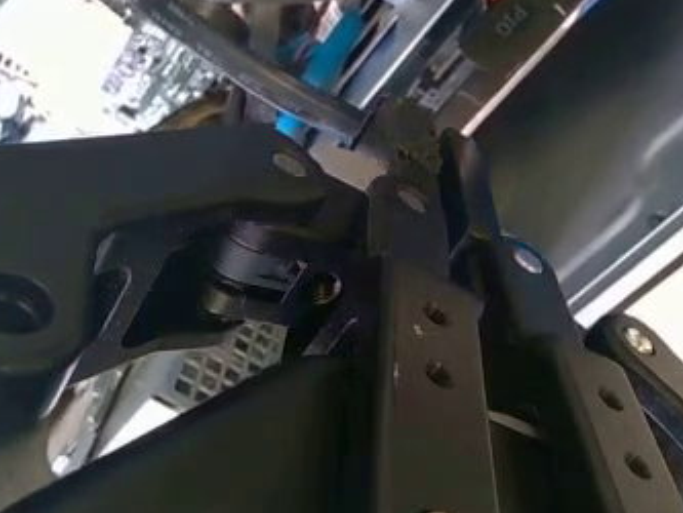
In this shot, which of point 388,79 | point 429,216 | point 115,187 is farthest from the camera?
point 388,79

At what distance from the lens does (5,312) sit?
74mm

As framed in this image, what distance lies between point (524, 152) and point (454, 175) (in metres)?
0.126

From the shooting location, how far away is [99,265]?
8.9 cm

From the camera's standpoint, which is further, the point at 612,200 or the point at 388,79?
the point at 612,200

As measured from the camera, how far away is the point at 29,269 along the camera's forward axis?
0.248 feet

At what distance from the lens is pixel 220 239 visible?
10.4 centimetres

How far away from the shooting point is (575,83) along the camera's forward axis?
252mm

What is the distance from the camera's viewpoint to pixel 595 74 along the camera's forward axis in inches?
9.65

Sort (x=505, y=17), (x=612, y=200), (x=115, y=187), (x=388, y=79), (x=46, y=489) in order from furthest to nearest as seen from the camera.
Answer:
(x=612, y=200), (x=388, y=79), (x=505, y=17), (x=115, y=187), (x=46, y=489)

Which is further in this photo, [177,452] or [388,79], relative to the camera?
[388,79]

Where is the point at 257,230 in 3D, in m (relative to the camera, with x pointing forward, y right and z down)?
(0.105, -0.011, -0.003)

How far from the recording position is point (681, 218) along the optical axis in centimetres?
17.5

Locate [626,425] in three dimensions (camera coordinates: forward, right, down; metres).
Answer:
(0.088, 0.031, 0.018)

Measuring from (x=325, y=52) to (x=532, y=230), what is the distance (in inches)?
3.09

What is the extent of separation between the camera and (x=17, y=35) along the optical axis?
317 millimetres

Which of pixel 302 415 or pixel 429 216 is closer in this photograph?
pixel 302 415

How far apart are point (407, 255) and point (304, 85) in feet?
0.179

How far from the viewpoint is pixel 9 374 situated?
6.8 cm

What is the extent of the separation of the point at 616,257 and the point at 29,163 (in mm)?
143

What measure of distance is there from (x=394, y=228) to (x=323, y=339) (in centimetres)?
1.8

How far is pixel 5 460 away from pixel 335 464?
2.9 cm

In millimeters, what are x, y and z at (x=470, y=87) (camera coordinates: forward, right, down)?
(173, 28, -37)
